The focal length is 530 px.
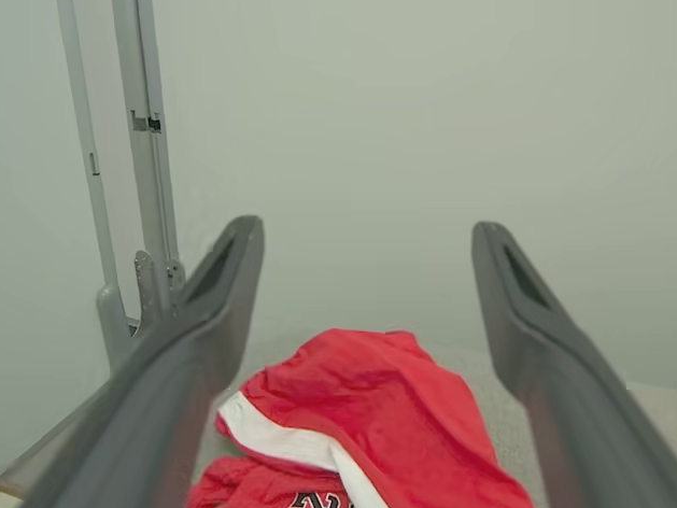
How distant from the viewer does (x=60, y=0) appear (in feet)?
2.098

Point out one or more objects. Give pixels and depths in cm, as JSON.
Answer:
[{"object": "garment", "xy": [394, 441], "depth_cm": 35.2}]

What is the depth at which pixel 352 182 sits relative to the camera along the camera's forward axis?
2.526ft

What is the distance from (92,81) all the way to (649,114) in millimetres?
733

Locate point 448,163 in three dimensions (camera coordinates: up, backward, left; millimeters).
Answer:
(126, -710, -152)

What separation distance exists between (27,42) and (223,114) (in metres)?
0.273

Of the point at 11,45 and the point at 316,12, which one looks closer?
the point at 11,45

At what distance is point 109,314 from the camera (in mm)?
862

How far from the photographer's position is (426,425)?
1.151 feet

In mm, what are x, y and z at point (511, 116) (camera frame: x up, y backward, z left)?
(178, -658, -225)

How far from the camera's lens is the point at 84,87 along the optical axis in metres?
0.712

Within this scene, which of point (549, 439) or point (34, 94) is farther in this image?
point (34, 94)

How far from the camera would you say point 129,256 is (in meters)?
0.886

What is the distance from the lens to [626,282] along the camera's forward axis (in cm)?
69.4

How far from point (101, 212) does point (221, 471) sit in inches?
22.07

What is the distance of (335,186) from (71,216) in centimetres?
37.7

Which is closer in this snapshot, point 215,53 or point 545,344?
point 545,344

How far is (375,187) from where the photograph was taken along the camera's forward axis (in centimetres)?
76.2
